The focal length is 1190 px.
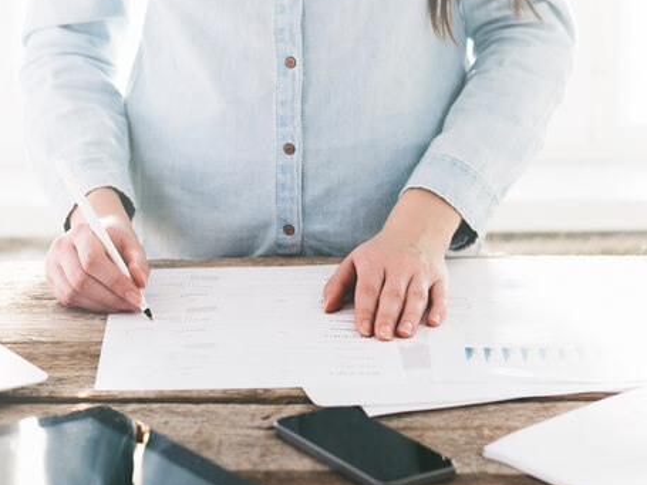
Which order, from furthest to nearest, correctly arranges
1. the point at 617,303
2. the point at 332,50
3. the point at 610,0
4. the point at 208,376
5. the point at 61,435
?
1. the point at 610,0
2. the point at 332,50
3. the point at 617,303
4. the point at 208,376
5. the point at 61,435

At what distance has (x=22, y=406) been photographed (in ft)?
2.77

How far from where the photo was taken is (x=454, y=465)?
0.74m

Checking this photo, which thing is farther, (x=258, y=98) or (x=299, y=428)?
(x=258, y=98)

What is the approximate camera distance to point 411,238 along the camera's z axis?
1100 mm

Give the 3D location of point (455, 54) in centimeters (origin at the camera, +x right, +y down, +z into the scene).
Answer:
(15, -21, 133)

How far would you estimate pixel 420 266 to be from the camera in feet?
3.40

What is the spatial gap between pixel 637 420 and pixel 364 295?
0.27 m

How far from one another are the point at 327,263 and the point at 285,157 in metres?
0.17

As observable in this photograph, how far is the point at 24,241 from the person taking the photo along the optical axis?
2.15 meters

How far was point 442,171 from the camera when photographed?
1178mm

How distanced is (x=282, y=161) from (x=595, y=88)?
1142 millimetres

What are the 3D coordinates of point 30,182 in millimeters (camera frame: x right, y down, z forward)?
(-542, -110, 2167)

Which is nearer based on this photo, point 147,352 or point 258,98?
point 147,352

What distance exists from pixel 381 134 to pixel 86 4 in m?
0.37

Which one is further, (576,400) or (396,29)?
(396,29)

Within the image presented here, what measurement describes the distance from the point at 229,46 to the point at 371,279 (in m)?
0.38

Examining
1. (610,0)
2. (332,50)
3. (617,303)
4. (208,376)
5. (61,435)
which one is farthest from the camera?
(610,0)

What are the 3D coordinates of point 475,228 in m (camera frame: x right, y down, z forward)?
(0.15, -0.01, 1.19)

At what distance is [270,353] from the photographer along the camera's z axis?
94 cm

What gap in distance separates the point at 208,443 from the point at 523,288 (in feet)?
1.37

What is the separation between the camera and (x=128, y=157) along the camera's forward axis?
52.8 inches

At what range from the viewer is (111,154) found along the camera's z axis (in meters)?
1.26
